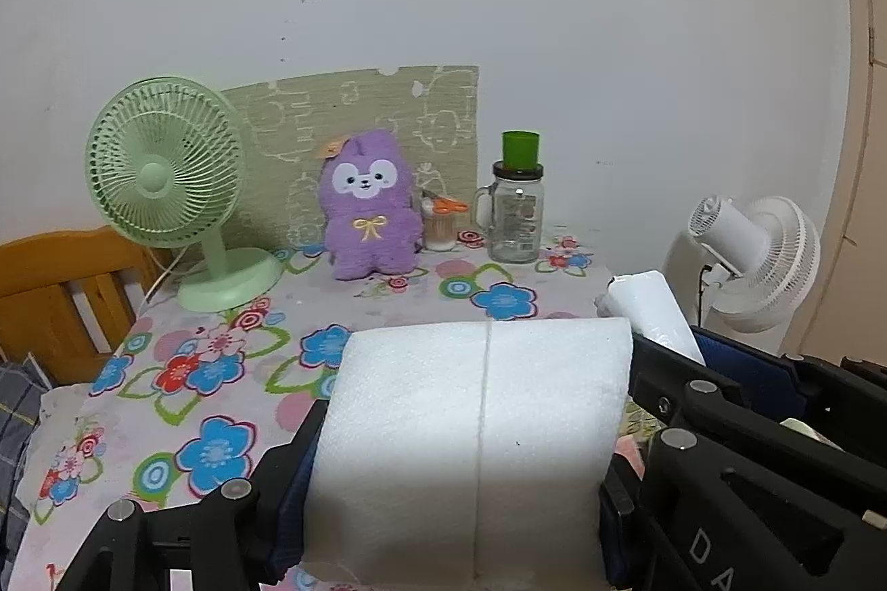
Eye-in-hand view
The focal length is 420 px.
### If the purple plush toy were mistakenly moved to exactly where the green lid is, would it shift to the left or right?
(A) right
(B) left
A

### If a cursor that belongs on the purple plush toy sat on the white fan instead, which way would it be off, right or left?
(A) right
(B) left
A

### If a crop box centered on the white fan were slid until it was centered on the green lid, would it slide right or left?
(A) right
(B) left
B

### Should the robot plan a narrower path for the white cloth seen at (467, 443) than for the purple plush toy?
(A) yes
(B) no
A

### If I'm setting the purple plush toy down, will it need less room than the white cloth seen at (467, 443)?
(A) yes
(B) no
B

